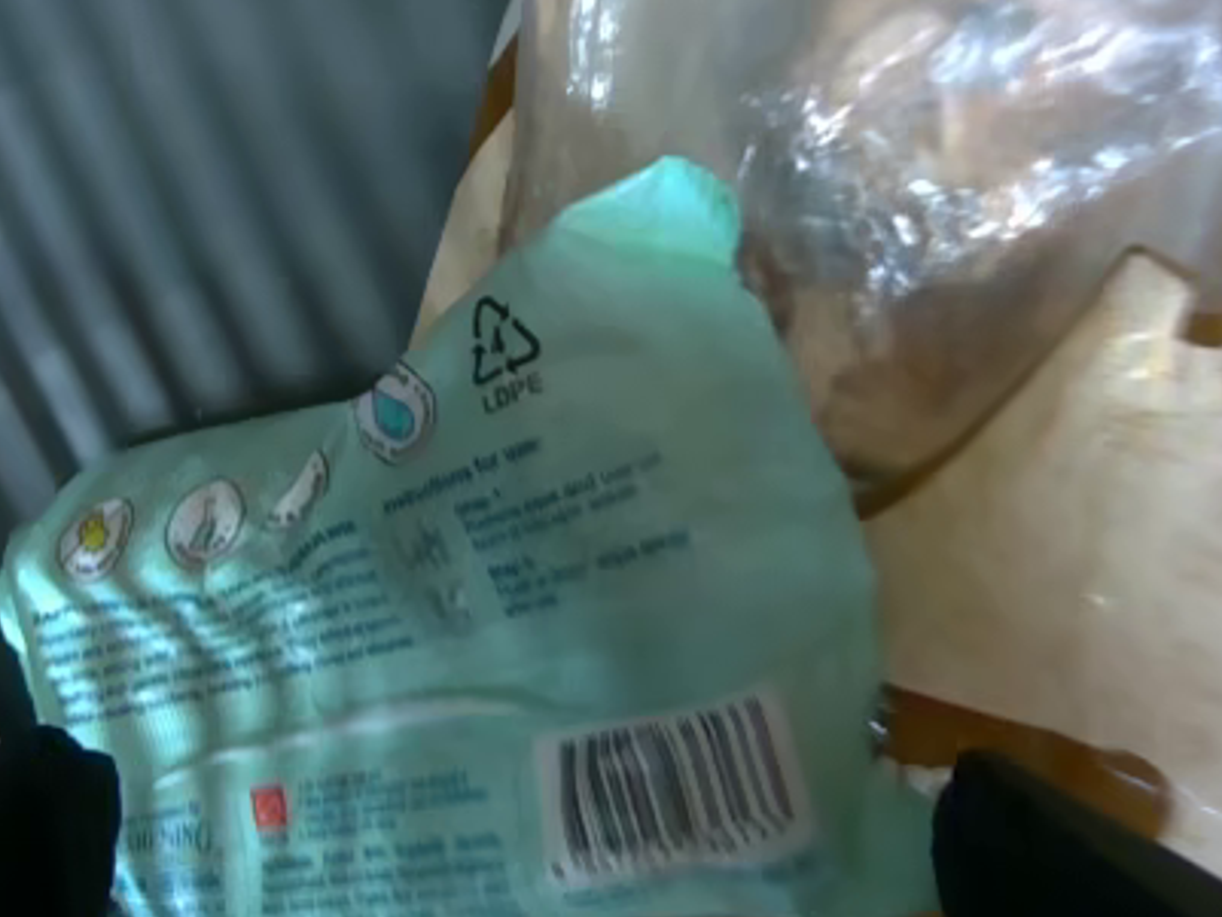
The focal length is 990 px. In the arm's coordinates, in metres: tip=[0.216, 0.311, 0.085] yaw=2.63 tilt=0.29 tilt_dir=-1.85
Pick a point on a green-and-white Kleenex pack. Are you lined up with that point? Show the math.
Green-and-white Kleenex pack: at (446, 632)
Where the gripper would land: (521, 730)
Error right in the picture: about -0.009 m
Error up in the picture: about 0.008 m
Picture right, in the arm's axes = (cos(yaw), sin(yaw)) = (cos(2.63), sin(2.63)) = (-0.872, 0.490)
Picture up, in the arm's axes = (-sin(yaw), cos(yaw)) = (-0.490, -0.872)
Move = error right * picture right + error up * picture up = -0.009 * (-0.872, 0.490) + 0.008 * (-0.490, -0.872) = (0.004, -0.011) m
Target = tip + move = (0.216, 0.311) + (0.004, -0.011) = (0.220, 0.300) m
Length of the move = sqrt(0.004^2 + (-0.011)^2) = 0.012 m
Lined up (within 0.02 m)? 0.012 < 0.02, so yes
